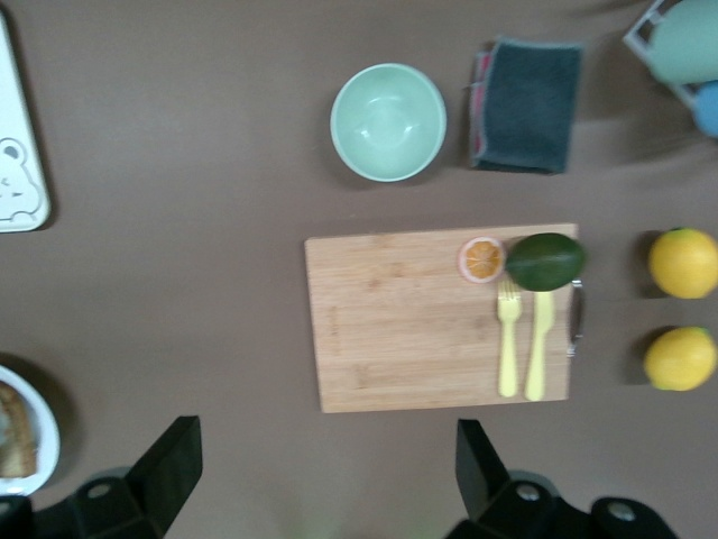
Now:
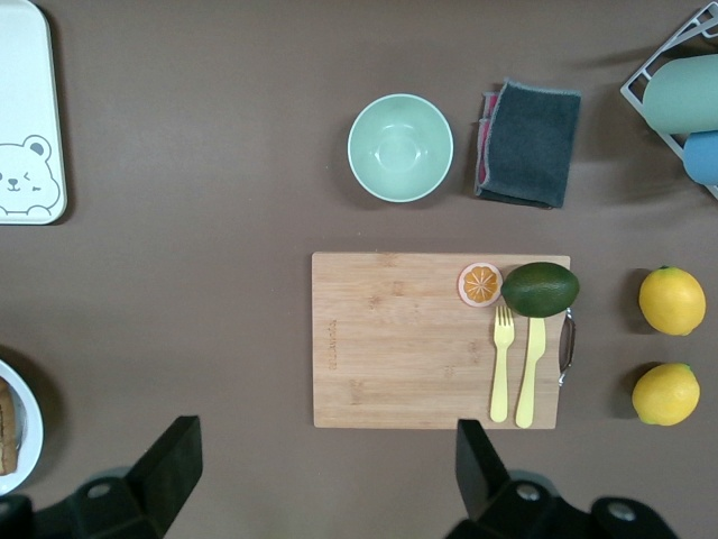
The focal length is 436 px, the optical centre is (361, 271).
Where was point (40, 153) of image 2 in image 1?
[15, 156]
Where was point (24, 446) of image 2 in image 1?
[41, 448]
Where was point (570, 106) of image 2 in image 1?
[569, 61]
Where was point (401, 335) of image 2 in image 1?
[403, 316]
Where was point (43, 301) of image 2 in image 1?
[40, 307]
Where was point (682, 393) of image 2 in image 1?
[697, 358]
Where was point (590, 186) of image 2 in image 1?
[595, 147]
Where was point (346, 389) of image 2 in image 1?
[351, 374]
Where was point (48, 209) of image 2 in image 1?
[32, 214]
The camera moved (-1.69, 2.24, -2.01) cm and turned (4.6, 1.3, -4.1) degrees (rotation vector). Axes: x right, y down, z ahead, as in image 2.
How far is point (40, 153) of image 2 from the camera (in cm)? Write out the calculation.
In image 1: (15, 156)
Lens distortion: small
With the camera's turn undone = (15, 156) rotated by (-4.6, -1.3, 4.1) degrees = (14, 166)
Disparity in x = 14 - 40 = -26 px
Pixels from centre = 14 - 361 = -347 px
Depth = (focal length * move right - pixels from centre * move ahead) / disparity = (436 * (-1.69) - (-347) * (-2.01)) / (-26) = (-736.84 - 697.47) / (-26) = -1434.31 / (-26) = 55.2 cm
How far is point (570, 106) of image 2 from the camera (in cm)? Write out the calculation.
In image 1: (569, 61)
Lens distortion: small
With the camera's turn undone = (569, 61) rotated by (-4.6, -1.3, 4.1) degrees = (563, 119)
Disparity in y = 119 - 106 = 13 px
Pixels from centre = 119 - 271 = -152 px
Depth = (focal length * move down - pixels from centre * move ahead) / disparity = (436 * 2.24 - (-152) * (-2.01)) / 13 = (976.64 - 305.52) / 13 = 671.12 / 13 = 51.6 cm
